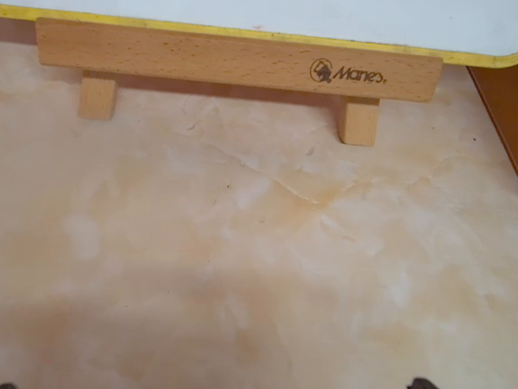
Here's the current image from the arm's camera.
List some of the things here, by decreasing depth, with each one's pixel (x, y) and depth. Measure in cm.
- wooden block: [358, 122], 21.8 cm
- wooden block: [97, 95], 21.6 cm
- wooden block: [116, 49], 17.8 cm

